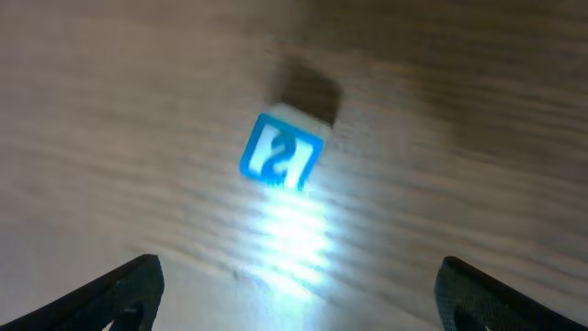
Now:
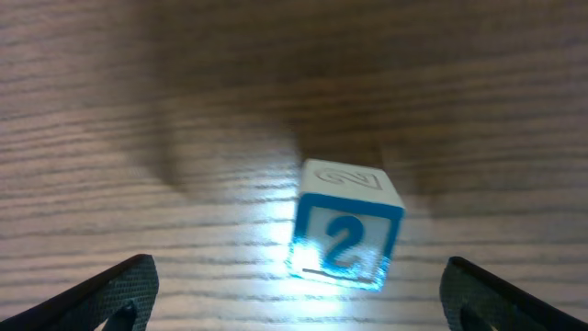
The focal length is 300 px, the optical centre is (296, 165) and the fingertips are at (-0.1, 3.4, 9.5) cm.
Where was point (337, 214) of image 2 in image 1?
[280, 133]
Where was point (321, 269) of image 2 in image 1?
[261, 172]
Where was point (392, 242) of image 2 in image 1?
[313, 163]
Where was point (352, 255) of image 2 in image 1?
[283, 165]
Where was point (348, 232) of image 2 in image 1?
[284, 148]
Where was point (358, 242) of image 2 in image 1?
[290, 157]
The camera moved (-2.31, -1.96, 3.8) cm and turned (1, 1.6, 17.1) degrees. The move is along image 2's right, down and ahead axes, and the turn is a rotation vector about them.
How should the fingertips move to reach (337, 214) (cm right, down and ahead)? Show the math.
Match in image 1: (280, 133)
Lens distortion: small
Corrected for the turn = (280, 133) rotated by (-1, -1.6, -17.1) degrees = (264, 146)
Shift in x = 264 − 337 = -73 px
Pixels from centre = 264 − 296 = -32 px
Depth = (focal length × move right − pixels from centre × move ahead) / shift = (300 × (-2.31) − (-32) × 3.8) / (-73) = (-693 − (-121.6)) / (-73) = -571.4 / (-73) = 7.8 cm
Right of the camera = (x − centre x) × depth / focal length = (337 − 296) × 7.8 / 300 = 1.1 cm
Down from the camera = (y − centre y) × depth / focal length = (214 − 165) × 7.8 / 300 = 1.3 cm
From the fingertips = (right, down, depth) − fingertips = (1.1, 1.3, 7.8) − (-0.1, 3.4, 9.5) = (1.2, -2.1, -1.7) cm
Between the fingers? no
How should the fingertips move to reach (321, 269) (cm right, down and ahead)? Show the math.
Match in image 1: (261, 172)
Lens distortion: small
Corrected for the turn = (261, 172) rotated by (-1, -1.6, -17.1) degrees = (257, 188)
Shift in y = 188 − 269 = -81 px
Pixels from centre = 188 − 165 = 23 px
Depth = (focal length × move down − pixels from centre × move ahead) / shift = (300 × (-1.96) − 23 × 3.8) / (-81) = (-588 − 87.4) / (-81) = -675.4 / (-81) = 8.3 cm
Right of the camera = (x − centre x) × depth / focal length = (321 − 296) × 8.3 / 300 = 0.7 cm
Down from the camera = (y − centre y) × depth / focal length = (269 − 165) × 8.3 / 300 = 2.9 cm
From the fingertips = (right, down, depth) − fingertips = (0.7, 2.9, 8.3) − (-0.1, 3.4, 9.5) = (0.8, -0.5, -1.2) cm
Between the fingers? yes
